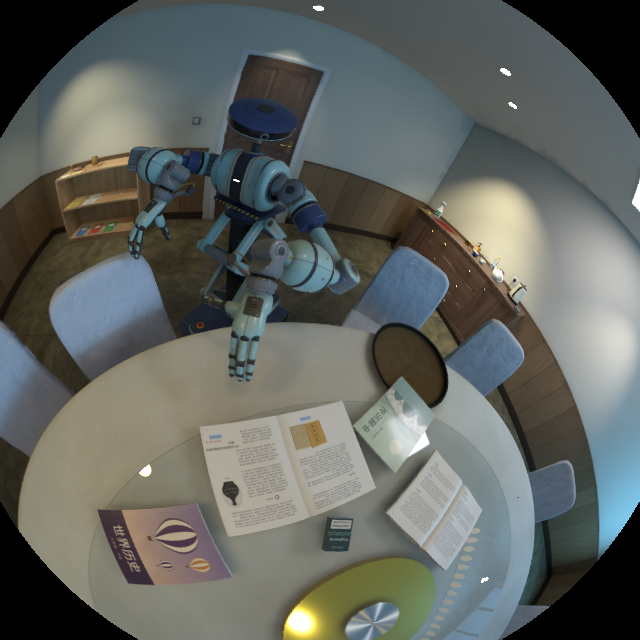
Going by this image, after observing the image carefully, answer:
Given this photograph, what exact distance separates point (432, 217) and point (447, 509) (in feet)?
10.21

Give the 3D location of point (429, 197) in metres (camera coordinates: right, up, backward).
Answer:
(1.770, 1.980, -2.901)

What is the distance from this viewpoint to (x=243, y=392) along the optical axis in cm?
53.9

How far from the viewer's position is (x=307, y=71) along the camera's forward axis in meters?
1.18

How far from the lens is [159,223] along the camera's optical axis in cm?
45.2

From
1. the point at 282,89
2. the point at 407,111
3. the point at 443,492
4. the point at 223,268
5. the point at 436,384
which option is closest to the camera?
the point at 443,492

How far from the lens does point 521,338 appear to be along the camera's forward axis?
73.17 inches

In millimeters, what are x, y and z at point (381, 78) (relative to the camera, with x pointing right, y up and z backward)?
(676, 2655, -1311)

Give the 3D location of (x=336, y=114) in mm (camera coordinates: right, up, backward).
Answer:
(179, 2229, -1667)

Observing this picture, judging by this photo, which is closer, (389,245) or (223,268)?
(223,268)

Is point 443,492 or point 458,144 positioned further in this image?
point 458,144

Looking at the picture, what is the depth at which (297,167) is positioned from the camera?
6.977ft

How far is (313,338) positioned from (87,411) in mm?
745

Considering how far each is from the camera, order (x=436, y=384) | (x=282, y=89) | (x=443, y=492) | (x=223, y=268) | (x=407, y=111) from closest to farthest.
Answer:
1. (x=443, y=492)
2. (x=436, y=384)
3. (x=223, y=268)
4. (x=282, y=89)
5. (x=407, y=111)

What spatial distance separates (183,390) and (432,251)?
2.98 metres

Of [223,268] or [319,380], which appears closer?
[319,380]

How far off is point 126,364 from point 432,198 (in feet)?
13.09

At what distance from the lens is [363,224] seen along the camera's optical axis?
10.090 ft

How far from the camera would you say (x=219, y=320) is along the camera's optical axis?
50.58 inches

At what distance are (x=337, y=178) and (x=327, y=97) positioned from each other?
1059mm

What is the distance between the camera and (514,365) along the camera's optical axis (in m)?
0.99

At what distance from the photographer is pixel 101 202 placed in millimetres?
1213

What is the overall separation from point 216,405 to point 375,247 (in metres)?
3.14
